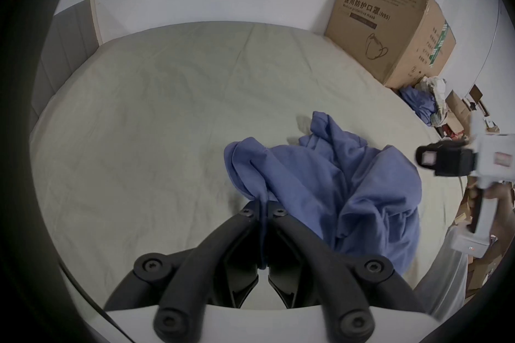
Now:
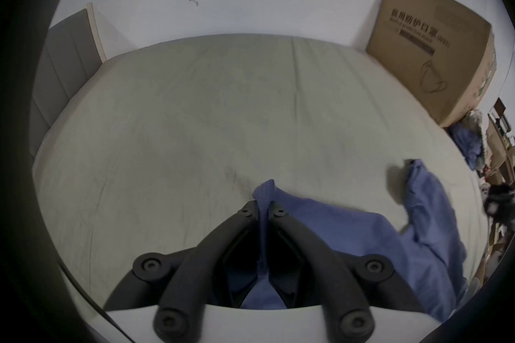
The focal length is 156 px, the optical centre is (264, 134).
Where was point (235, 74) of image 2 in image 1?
[204, 43]
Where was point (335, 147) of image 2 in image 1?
[258, 73]
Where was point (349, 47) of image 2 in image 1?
[307, 31]
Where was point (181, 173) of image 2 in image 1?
[165, 82]
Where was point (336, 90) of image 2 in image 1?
[273, 51]
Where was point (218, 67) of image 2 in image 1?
[194, 40]
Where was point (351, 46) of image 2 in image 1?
[309, 30]
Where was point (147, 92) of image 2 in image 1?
[145, 55]
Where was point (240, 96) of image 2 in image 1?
[205, 52]
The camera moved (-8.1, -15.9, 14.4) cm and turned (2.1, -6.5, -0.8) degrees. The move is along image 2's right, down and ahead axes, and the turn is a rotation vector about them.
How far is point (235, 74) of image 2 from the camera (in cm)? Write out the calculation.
Same point in image 1: (204, 43)
Lens distortion: too large to triangulate
Depth ≈ 33.9 cm
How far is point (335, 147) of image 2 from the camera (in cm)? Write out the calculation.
Same point in image 1: (258, 73)
Lens distortion: too large to triangulate
Depth ≈ 22.7 cm
